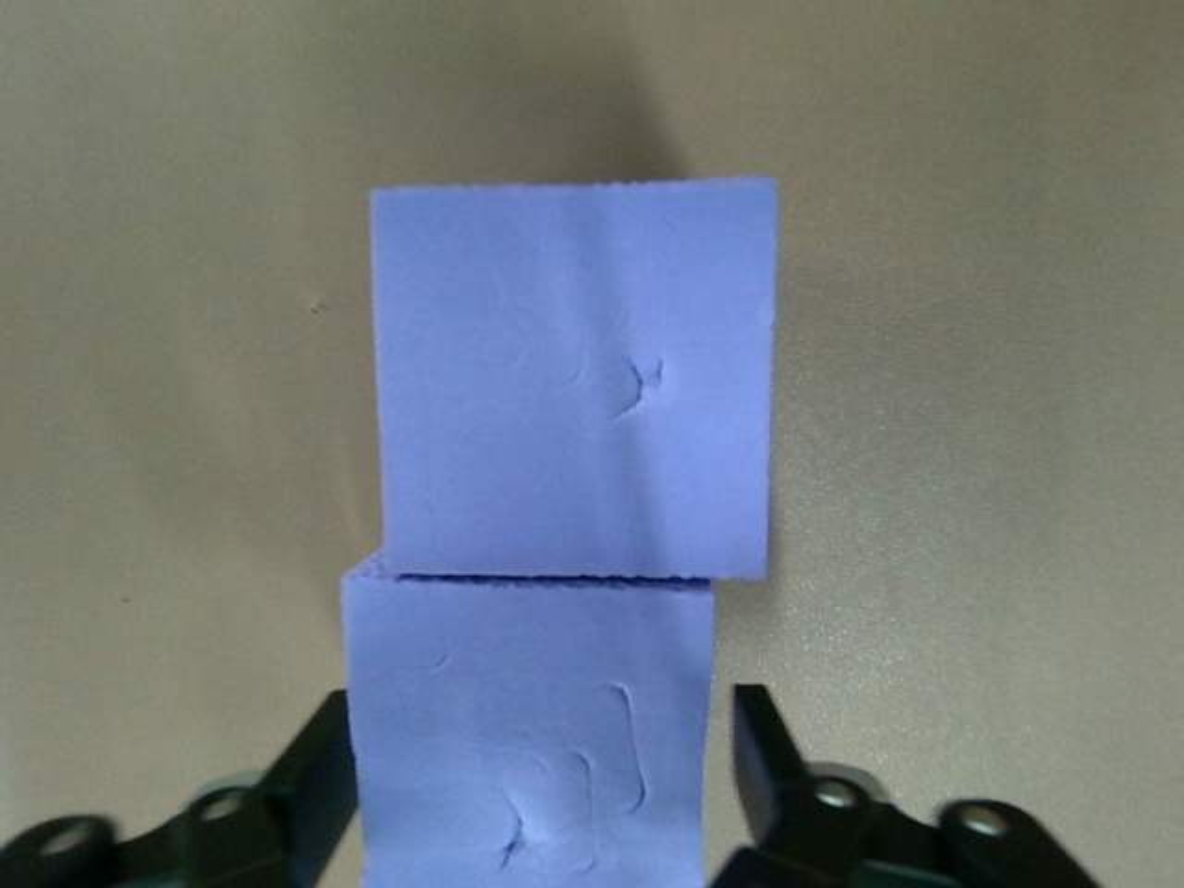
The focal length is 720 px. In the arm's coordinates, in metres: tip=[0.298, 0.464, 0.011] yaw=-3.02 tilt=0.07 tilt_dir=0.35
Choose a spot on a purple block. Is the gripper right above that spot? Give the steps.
Purple block: at (574, 333)
Where the gripper would land: (549, 707)
Offset right in the picture ≈ 0.011 m
Offset up in the picture ≈ 0.083 m
Picture right, in the arm's axes = (cos(yaw), sin(yaw)) = (cos(-3.02), sin(-3.02)) = (-0.993, -0.121)
Picture up, in the arm's axes = (-sin(yaw), cos(yaw)) = (0.121, -0.993)
Move = offset right · picture right + offset up · picture up = 0.011 · (-0.993, -0.121) + 0.083 · (0.121, -0.993) = (-0.001, -0.084) m
Goal = tip + move = (0.298, 0.464) + (-0.001, -0.084) = (0.297, 0.380) m
Distance to move = √((-0.001)² + (-0.084)²) = 0.084 m
Lined up (within 0.02 m)? 0.084 ≥ 0.02, so no
